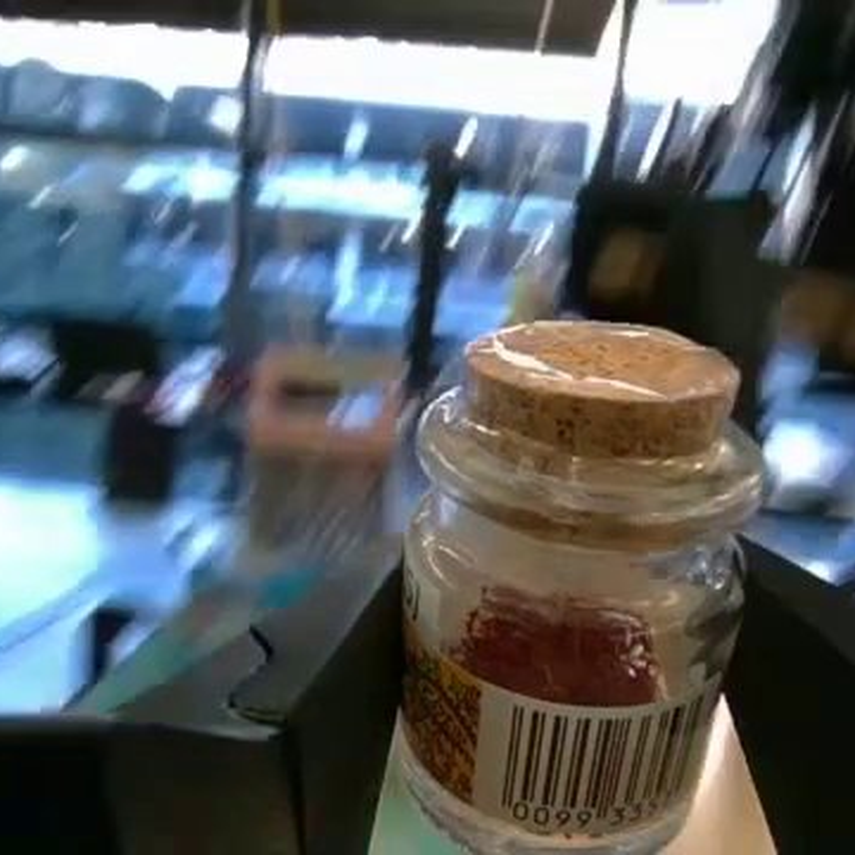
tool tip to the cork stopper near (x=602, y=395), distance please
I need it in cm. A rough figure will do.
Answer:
4
